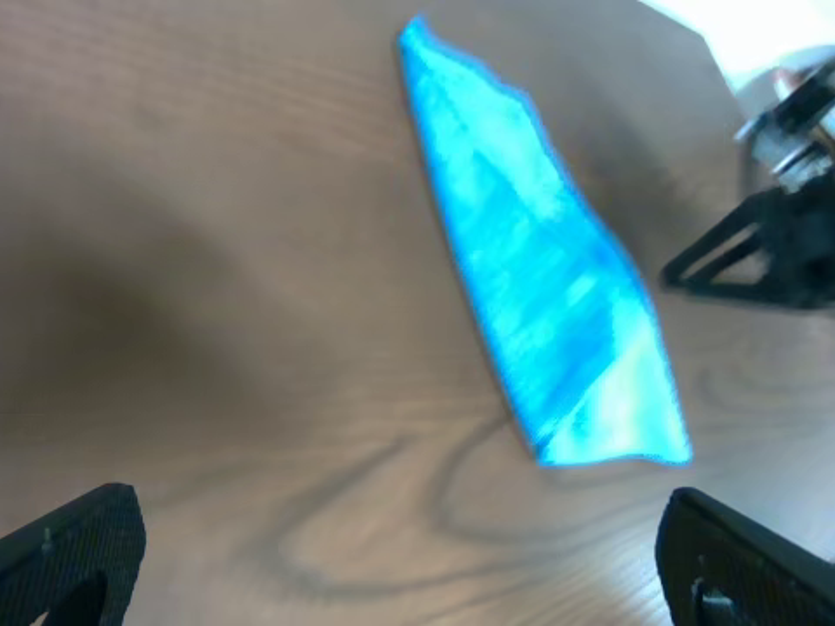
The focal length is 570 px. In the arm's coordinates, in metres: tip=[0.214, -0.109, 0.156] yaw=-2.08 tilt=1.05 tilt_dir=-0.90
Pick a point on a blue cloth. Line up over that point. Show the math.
Blue cloth: pixel (561, 303)
Spot straight below the gripper: (146, 562)
Offset right in the image ≈ 0.219 m
Offset up in the image ≈ 0.165 m
Image right, in the arm's axes = (cos(yaw), sin(yaw)) = (cos(-2.08), sin(-2.08)) = (-0.487, -0.873)
Image up, in the arm's axes = (-sin(yaw), cos(yaw)) = (0.873, -0.487)
Move = offset right * image right + offset up * image up = 0.219 * (-0.487, -0.873) + 0.165 * (0.873, -0.487) = (0.037, -0.272) m
New position = tip + move = (0.214, -0.109) + (0.037, -0.272) = (0.251, -0.381) m
Distance to move = sqrt(0.037^2 + (-0.272)^2) = 0.275 m
Lined up already (within 0.02 m)? 0.275 >= 0.02, so no
